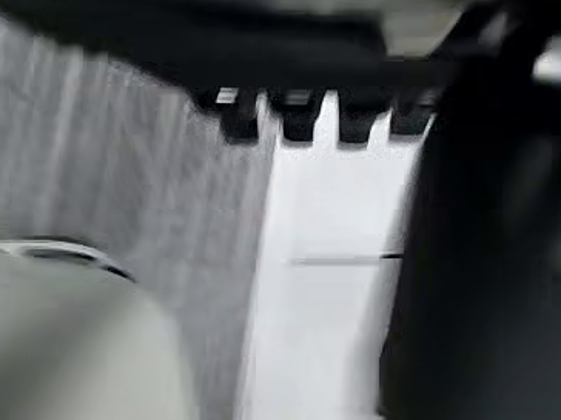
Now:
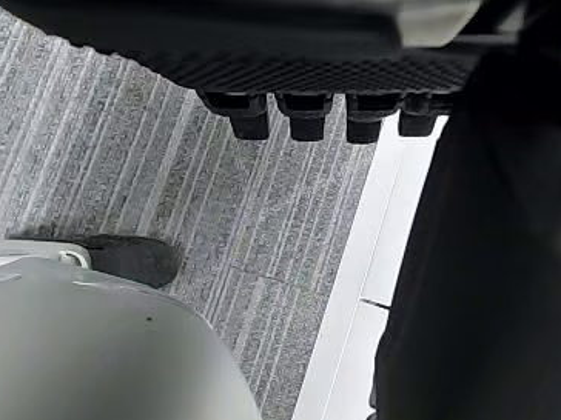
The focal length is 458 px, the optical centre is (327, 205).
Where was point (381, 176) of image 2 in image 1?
hidden
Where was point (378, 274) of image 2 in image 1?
[296, 232]
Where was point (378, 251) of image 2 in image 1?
[294, 211]
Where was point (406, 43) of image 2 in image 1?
on the gripper
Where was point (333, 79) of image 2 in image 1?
on the gripper
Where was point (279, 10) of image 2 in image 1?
on the gripper
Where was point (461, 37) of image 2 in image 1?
on the gripper
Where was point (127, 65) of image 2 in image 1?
out of view
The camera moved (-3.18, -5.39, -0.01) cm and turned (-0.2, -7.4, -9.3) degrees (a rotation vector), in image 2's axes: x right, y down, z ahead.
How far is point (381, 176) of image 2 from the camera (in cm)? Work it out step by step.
In image 1: hidden, so can't triangulate
Depth ≈ 64.3 cm
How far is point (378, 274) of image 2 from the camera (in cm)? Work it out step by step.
In image 1: (296, 232)
Lens distortion: small
Without the rotation = (296, 232) rotated by (0.2, 7.4, 9.3) degrees = (351, 230)
Parallax in y = 230 - 274 = -44 px
Pixels from centre = 230 - 205 = 25 px
Depth = (focal length · move down - pixels from centre · move ahead) / parallax = (458 · (-5.39) - 25 · (-0.01)) / (-44) = (-2468.62 - (-0.25)) / (-44) = -2468.37 / (-44) = 56.1 cm
